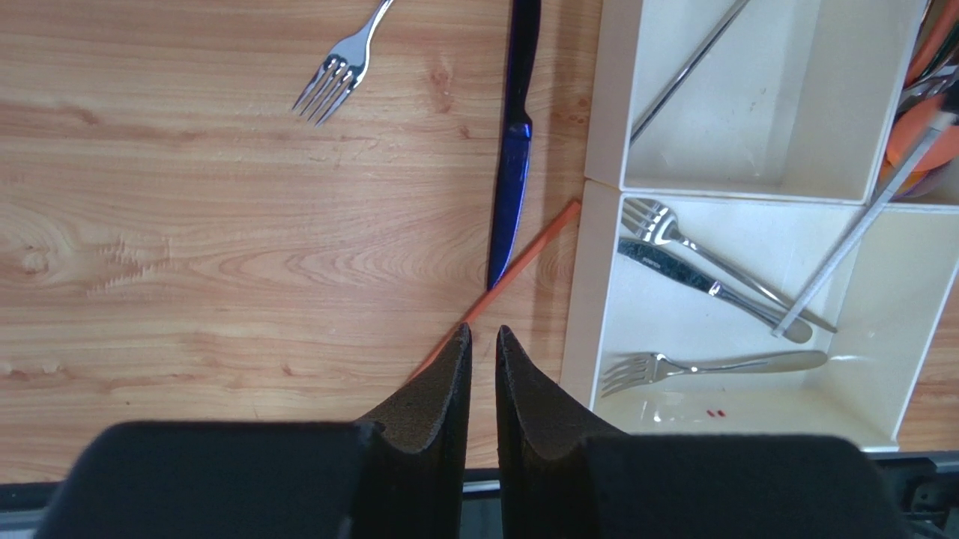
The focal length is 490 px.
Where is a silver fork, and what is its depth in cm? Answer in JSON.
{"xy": [338, 70], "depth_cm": 29.3}
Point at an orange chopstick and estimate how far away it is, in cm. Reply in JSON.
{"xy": [519, 268], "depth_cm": 34.0}
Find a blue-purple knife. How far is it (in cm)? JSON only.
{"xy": [512, 169], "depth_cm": 32.1}
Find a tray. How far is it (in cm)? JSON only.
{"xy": [576, 303], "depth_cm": 33.8}
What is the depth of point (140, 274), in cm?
31.7
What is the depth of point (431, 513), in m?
0.056
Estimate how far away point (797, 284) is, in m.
0.369
